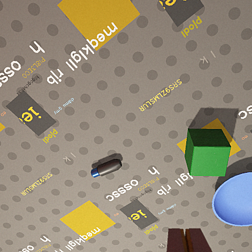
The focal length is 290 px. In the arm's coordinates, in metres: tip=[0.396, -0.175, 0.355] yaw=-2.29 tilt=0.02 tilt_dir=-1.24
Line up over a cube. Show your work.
Cube: at (206, 152)
Going straight down, the gripper lands at: (148, 48)
Offset right in the image ≈ 0.076 m
Offset up in the image ≈ -0.126 m
Image right, in the arm's axes = (cos(yaw), sin(yaw)) = (cos(-2.29), sin(-2.29)) = (-0.659, -0.752)
Image up, in the arm's axes = (-sin(yaw), cos(yaw)) = (0.752, -0.659)
Move = offset right · image right + offset up · image up = 0.076 · (-0.659, -0.752) + (-0.126) · (0.752, -0.659) = (-0.145, 0.026) m
Goal = tip + move = (0.396, -0.175) + (-0.145, 0.026) = (0.251, -0.149) m
Length of the move = √((-0.145)² + 0.026²) = 0.147 m
Lined up before moving (within 0.02 m)? 0.147 ≥ 0.02, so no
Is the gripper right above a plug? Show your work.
Plug: at (106, 168)
Going straight down, the gripper lands at: (148, 48)
Offset right in the image ≈ -0.063 m
Offset up in the image ≈ -0.174 m
Image right, in the arm's axes = (cos(yaw), sin(yaw)) = (cos(-2.29), sin(-2.29)) = (-0.659, -0.752)
Image up, in the arm's axes = (-sin(yaw), cos(yaw)) = (0.752, -0.659)
Move = offset right · image right + offset up · image up = -0.063 · (-0.659, -0.752) + (-0.174) · (0.752, -0.659) = (-0.089, 0.162) m
Goal = tip + move = (0.396, -0.175) + (-0.089, 0.162) = (0.307, -0.013) m
Length of the move = √((-0.089)² + 0.162²) = 0.185 m
Lined up (within 0.02 m)? 0.185 ≥ 0.02, so no
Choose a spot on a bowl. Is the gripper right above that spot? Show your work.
Bowl: at (248, 198)
Going straight down, the gripper lands at: (148, 48)
Offset right in the image ≈ 0.167 m
Offset up in the image ≈ -0.251 m
Image right, in the arm's axes = (cos(yaw), sin(yaw)) = (cos(-2.29), sin(-2.29)) = (-0.659, -0.752)
Image up, in the arm's axes = (-sin(yaw), cos(yaw)) = (0.752, -0.659)
Move = offset right · image right + offset up · image up = 0.167 · (-0.659, -0.752) + (-0.251) · (0.752, -0.659) = (-0.299, 0.040) m
Goal = tip + move = (0.396, -0.175) + (-0.299, 0.040) = (0.097, -0.135) m
Length of the move = √((-0.299)² + 0.040²) = 0.302 m
Lined up (within 0.02 m)? 0.302 ≥ 0.02, so no
